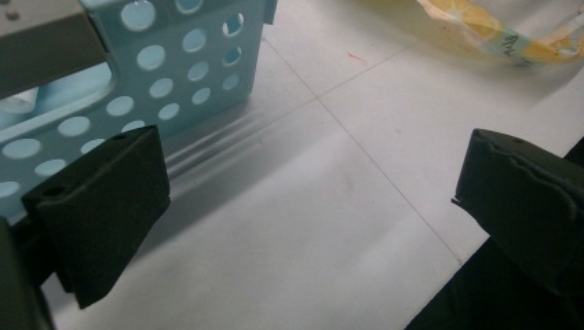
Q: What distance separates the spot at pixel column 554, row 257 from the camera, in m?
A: 0.062 metres
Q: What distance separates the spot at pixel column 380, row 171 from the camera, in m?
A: 0.152 metres
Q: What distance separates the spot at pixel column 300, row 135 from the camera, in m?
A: 0.153 metres
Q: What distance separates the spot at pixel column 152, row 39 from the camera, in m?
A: 0.086 metres
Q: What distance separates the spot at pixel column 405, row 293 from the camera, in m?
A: 0.128 metres
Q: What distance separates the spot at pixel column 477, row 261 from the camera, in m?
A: 0.139 metres
